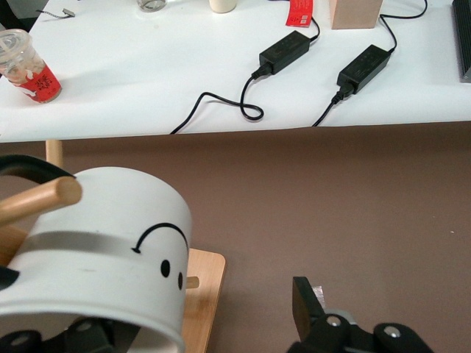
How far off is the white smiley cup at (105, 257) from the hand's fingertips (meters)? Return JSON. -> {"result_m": 0.068}
